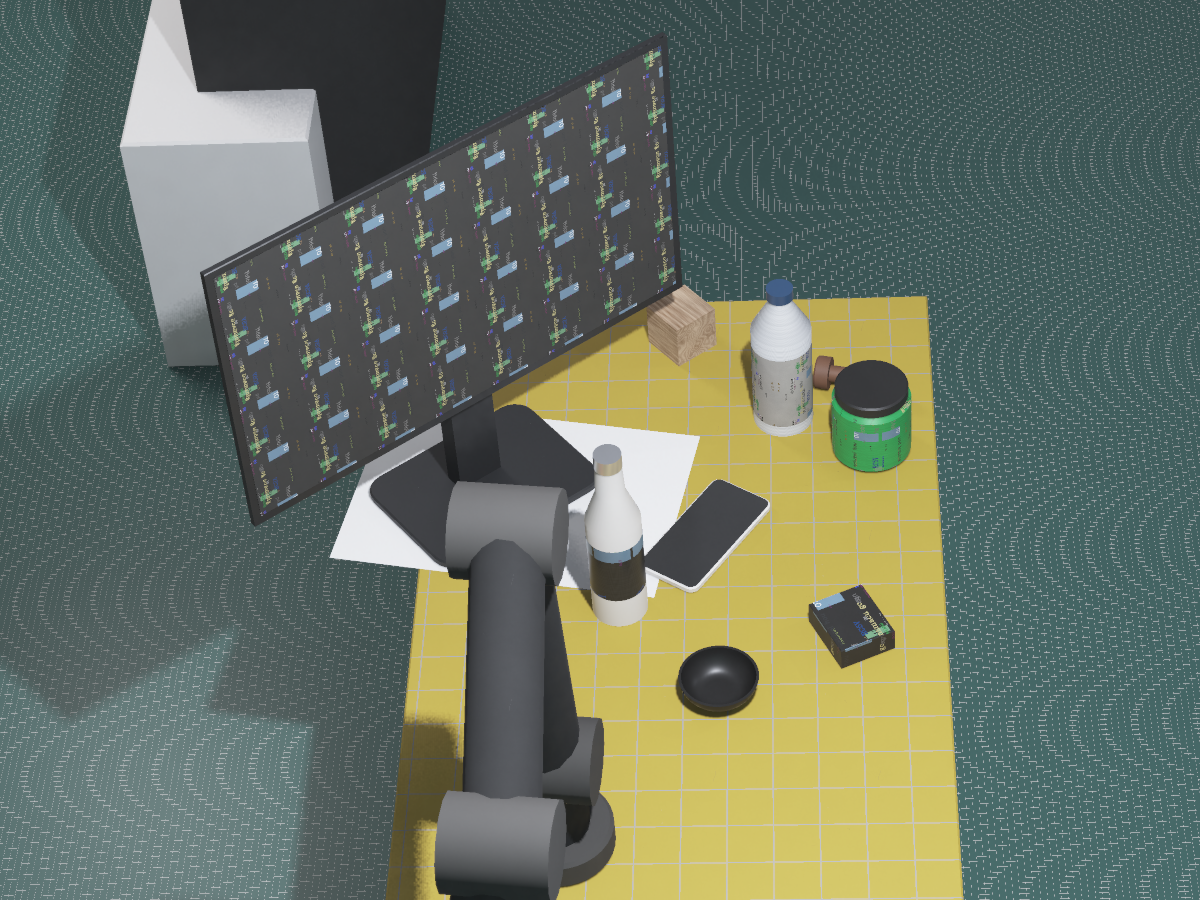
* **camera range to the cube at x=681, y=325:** 3.63 m.
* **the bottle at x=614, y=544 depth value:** 3.29 m.
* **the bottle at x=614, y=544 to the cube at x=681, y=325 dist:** 0.42 m.
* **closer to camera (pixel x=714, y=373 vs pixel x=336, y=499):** Pixel x=714, y=373.
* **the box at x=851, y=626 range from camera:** 3.32 m.
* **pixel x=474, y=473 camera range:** 3.53 m.
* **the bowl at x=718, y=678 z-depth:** 3.32 m.
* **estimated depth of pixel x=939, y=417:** 4.49 m.
